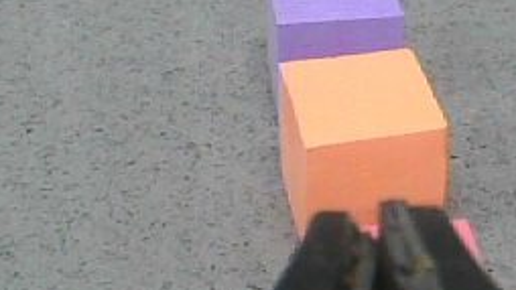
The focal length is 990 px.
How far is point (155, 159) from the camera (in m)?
0.467
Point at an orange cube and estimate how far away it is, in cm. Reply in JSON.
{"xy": [364, 128], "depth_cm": 39.2}
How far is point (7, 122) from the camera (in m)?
0.486
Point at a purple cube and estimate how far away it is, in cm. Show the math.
Location: (334, 7)
Opposite edges: (271, 20), (402, 11)
Apparent size = √((402 − 271)² + (20 − 11)²) = 131 px
True size ≈ 6.3 cm
Distance from the camera = focal length × true size / apparent size = 990 × 6.3 / 131 = 47.6 cm
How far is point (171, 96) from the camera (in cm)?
51.0
